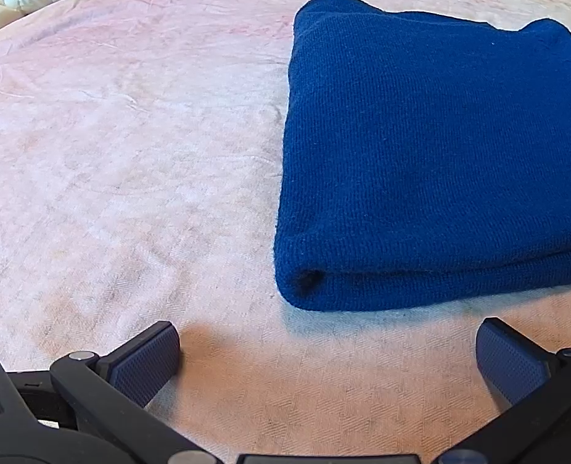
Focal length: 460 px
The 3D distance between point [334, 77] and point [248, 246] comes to 96 millimeters.
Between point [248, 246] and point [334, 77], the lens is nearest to point [248, 246].
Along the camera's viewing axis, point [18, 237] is 188 millimeters out.
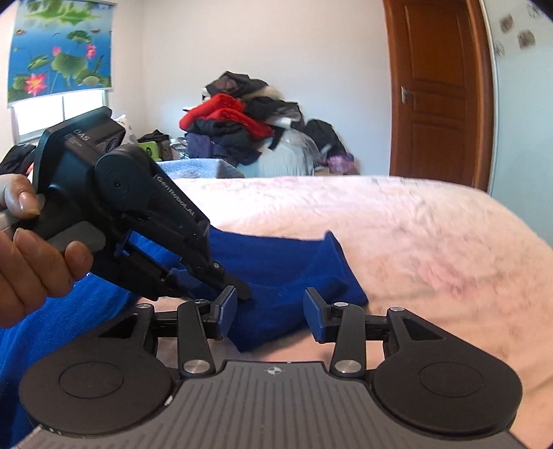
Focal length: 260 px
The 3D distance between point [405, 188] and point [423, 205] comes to 99 millimeters.
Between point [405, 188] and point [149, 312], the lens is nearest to point [149, 312].
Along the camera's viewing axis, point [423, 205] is 406 millimeters out.
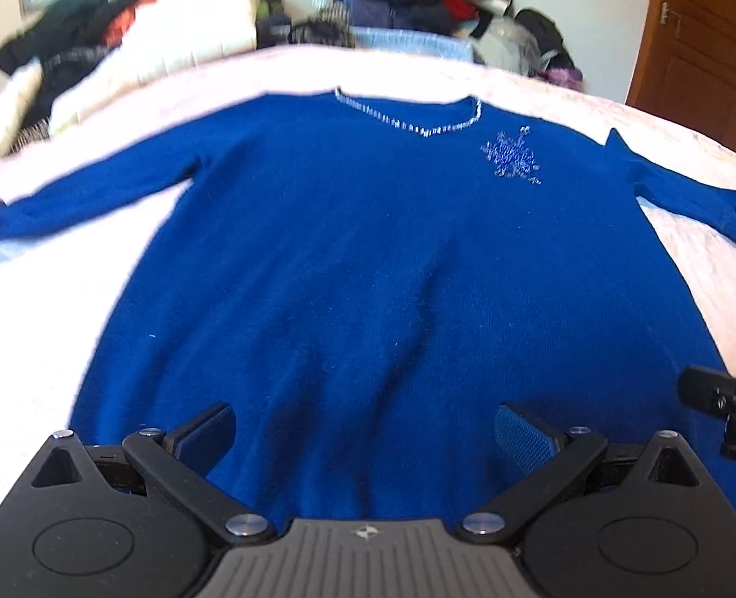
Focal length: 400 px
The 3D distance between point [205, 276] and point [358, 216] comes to 106 millimeters.
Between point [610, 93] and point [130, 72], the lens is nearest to point [130, 72].
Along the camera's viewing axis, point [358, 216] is 262 millimeters out.
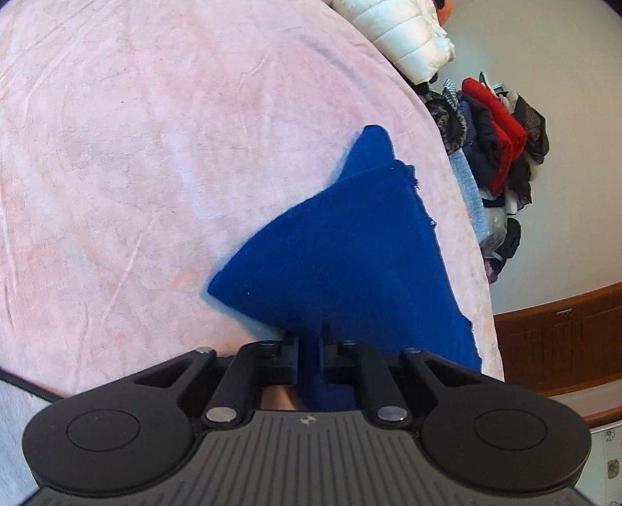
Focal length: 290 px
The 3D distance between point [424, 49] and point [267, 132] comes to 481 millimeters.
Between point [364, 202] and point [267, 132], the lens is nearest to point [267, 132].
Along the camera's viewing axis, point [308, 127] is 206 millimeters out.
